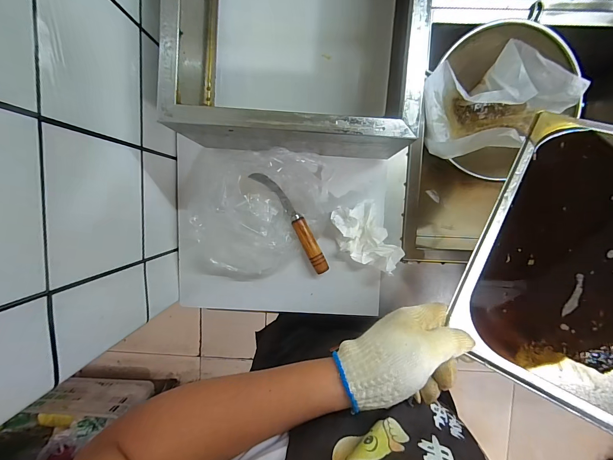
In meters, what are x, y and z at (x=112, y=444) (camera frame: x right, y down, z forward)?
(-0.187, 0.206, 0.296)

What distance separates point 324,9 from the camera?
0.495 meters

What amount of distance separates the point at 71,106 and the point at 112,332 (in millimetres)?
260

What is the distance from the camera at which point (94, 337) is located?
0.346 metres

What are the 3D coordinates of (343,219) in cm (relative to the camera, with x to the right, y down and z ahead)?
(5.9, -1.7, 49.2)

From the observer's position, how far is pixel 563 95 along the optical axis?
484 millimetres

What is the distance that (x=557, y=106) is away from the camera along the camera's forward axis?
502 millimetres

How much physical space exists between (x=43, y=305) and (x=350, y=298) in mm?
411

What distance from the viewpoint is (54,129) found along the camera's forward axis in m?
0.294

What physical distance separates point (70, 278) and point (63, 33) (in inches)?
9.60

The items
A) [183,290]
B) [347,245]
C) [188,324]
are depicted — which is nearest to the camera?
[347,245]

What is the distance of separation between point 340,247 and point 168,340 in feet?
6.300

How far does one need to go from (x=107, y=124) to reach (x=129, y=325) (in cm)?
25.7

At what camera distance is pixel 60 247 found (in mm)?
304

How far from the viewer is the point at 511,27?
51.1 cm

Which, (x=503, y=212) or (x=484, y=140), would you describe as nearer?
(x=503, y=212)

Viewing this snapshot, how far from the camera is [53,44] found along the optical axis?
28.7 centimetres

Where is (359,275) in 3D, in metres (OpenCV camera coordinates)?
(0.089, 0.078, 0.523)

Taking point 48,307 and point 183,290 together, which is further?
point 183,290

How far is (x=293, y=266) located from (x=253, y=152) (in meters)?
0.195

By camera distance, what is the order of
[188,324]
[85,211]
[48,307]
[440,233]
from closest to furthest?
[48,307]
[85,211]
[440,233]
[188,324]

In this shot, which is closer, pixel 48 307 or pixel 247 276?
pixel 48 307

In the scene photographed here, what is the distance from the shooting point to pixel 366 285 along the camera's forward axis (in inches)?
20.67
